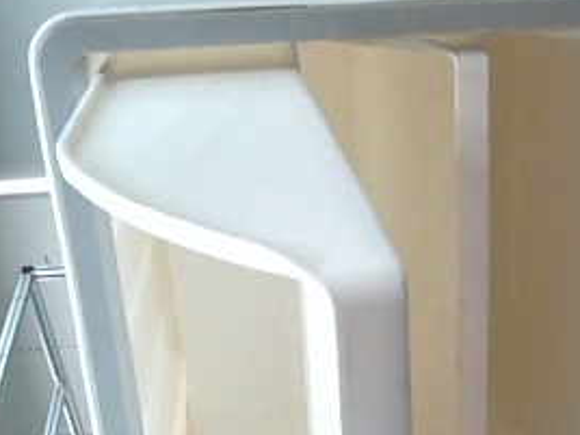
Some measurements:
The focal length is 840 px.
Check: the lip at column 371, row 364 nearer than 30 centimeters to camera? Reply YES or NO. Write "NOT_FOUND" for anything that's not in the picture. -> YES
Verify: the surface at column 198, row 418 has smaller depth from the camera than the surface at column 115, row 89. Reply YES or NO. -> NO
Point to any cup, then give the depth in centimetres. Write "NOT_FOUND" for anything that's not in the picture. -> NOT_FOUND
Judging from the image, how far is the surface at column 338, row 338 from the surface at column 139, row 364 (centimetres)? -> 17.0
